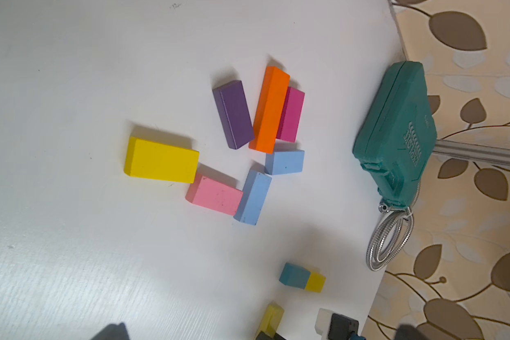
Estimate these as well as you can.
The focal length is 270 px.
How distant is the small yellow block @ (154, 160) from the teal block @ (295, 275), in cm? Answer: I'd say 28.7 centimeters.
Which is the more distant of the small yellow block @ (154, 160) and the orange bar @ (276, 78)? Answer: The farther one is the orange bar.
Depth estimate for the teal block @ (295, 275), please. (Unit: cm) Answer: 42.7 centimeters.
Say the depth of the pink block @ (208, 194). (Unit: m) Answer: About 0.280 meters from the camera.
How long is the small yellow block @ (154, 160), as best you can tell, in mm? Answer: I'd put the small yellow block @ (154, 160) at 60 millimeters.
